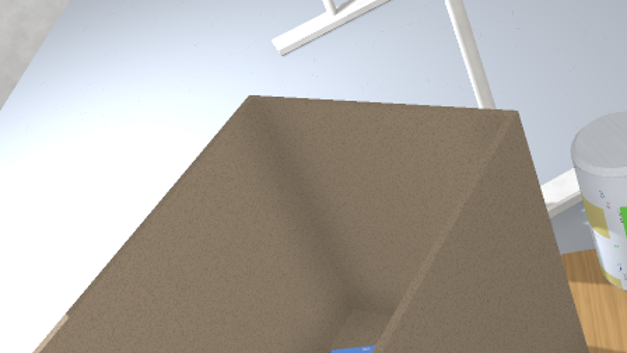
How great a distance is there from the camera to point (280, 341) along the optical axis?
2.309 ft

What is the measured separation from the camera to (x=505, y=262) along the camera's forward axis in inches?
21.38

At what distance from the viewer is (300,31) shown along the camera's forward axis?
1141 mm

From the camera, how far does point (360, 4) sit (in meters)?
1.138

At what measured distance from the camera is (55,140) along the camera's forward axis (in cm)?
117.7

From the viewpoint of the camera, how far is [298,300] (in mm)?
717

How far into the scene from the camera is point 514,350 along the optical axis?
22.17 inches

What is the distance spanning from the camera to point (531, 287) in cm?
57.5

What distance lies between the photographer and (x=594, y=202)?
2.125 feet
